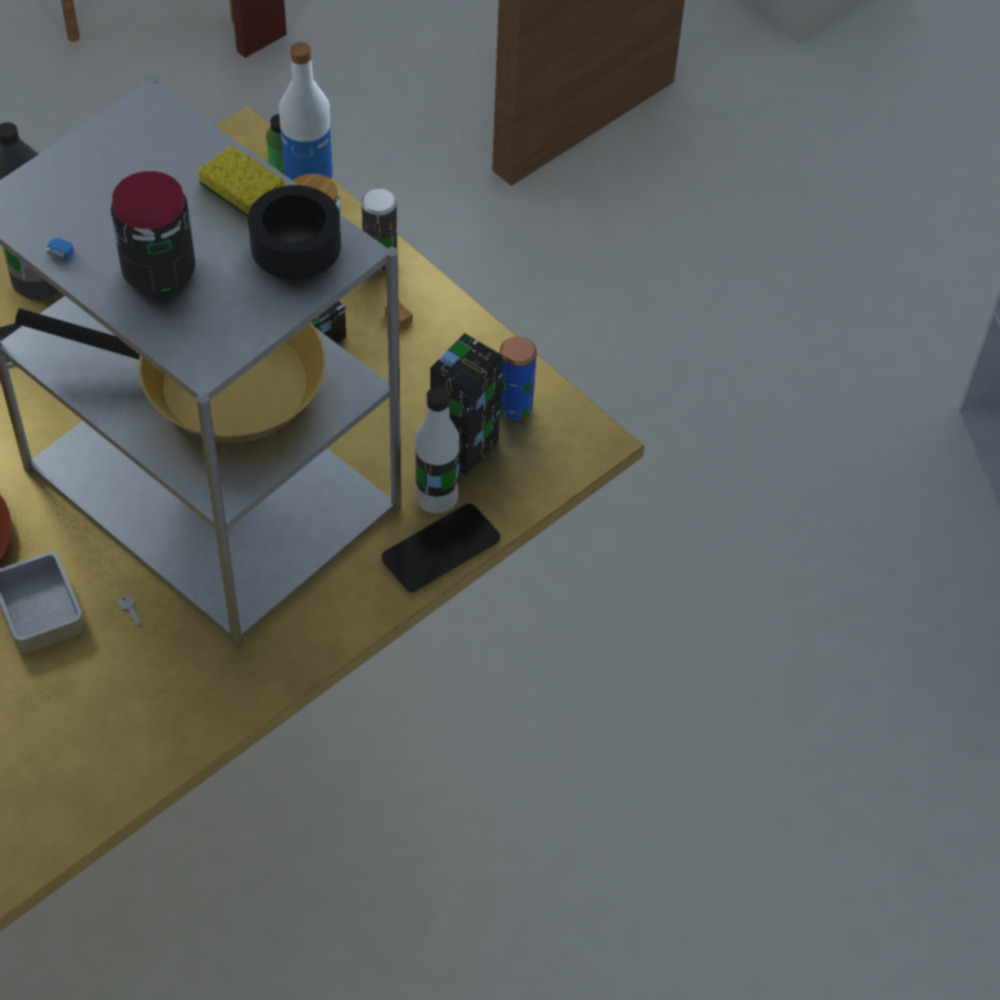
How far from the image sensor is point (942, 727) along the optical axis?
375.3 centimetres

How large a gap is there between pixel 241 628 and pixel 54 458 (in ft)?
1.313

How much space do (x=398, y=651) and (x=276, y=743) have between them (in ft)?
0.956

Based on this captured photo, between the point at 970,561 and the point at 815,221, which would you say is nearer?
the point at 970,561

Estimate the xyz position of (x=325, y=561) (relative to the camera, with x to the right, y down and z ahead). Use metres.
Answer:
(-0.241, 0.085, 2.831)

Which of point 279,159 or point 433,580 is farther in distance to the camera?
point 279,159

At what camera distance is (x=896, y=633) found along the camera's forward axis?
12.693 feet

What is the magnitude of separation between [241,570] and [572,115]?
1996 millimetres

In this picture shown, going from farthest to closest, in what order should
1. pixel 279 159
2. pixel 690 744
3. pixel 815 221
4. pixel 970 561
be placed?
pixel 815 221
pixel 970 561
pixel 690 744
pixel 279 159

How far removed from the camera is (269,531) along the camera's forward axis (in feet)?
9.376

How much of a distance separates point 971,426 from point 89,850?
2.232 m

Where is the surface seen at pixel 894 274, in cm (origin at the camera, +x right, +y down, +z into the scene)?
(84.7, -48.4, 439.9)

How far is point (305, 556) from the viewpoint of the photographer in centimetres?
283.5

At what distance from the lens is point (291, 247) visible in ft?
7.888

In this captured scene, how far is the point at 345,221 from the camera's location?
2.496 meters

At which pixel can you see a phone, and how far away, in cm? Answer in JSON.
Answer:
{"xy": [440, 547], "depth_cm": 285.7}

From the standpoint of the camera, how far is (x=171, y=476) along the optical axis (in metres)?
2.587

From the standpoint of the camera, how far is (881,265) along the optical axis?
441.3 cm
